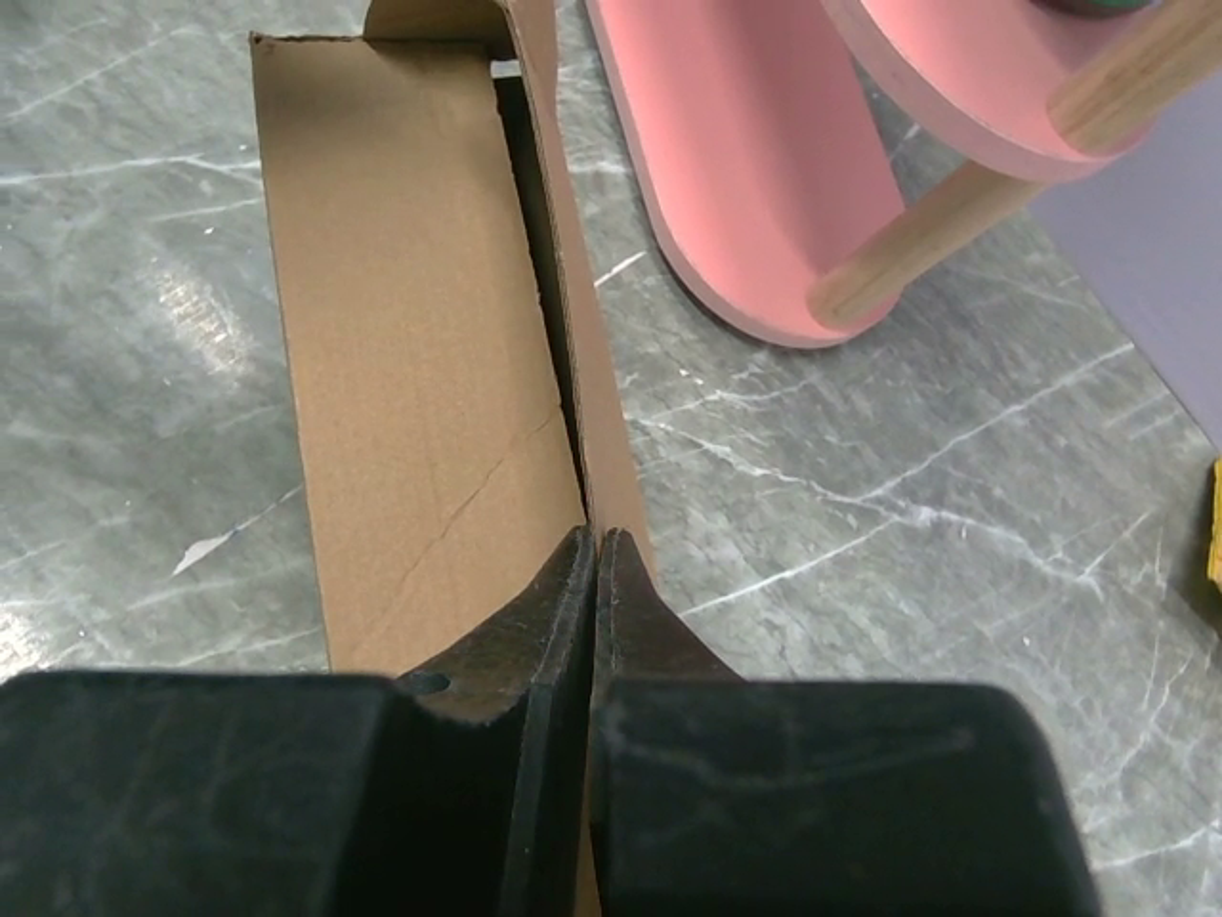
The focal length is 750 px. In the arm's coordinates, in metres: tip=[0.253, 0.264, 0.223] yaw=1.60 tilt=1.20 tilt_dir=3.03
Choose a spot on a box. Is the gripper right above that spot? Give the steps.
Box: at (464, 434)
Going straight down, the gripper lands at: (460, 626)
Offset right in the picture ≈ -0.024 m
Offset up in the picture ≈ 0.031 m
Picture right, in the arm's axes = (cos(yaw), sin(yaw)) = (cos(1.60), sin(1.60)) = (-0.029, 1.000)
Picture up, in the arm's axes = (-sin(yaw), cos(yaw)) = (-1.000, -0.029)
Move = offset right * picture right + offset up * picture up = -0.024 * (-0.029, 1.000) + 0.031 * (-1.000, -0.029) = (-0.030, -0.025) m
New position = tip + move = (0.253, 0.264) + (-0.030, -0.025) = (0.223, 0.239) m
Distance to move = sqrt((-0.030)^2 + (-0.025)^2) = 0.039 m
Lined up (within 0.02 m)? 0.039 >= 0.02, so no
